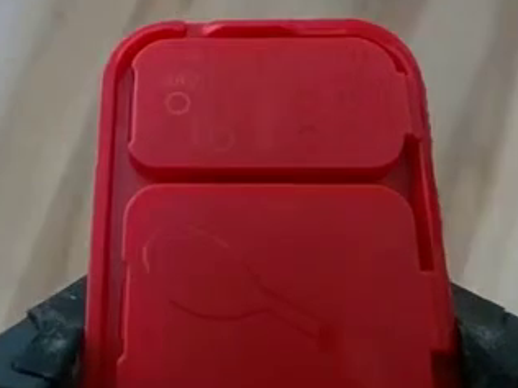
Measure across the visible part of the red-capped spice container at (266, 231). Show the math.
Actual size ≈ 4.9 cm
Edge pixels: (90, 243), (441, 243)
Size in the image = 441 − 90 = 351 px
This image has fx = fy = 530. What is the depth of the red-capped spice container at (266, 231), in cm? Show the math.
Distance from the camera = focal length × actual size ÷ size in the image = 530 × 4.9 ÷ 351 = 7.4 cm
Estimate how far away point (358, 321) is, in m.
0.07
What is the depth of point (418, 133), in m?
0.08
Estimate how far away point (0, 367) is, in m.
0.06
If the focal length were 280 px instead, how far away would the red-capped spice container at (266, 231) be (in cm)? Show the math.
Distance from the camera = focal length × actual size ÷ size in the image = 280 × 4.9 ÷ 351 = 3.9 cm
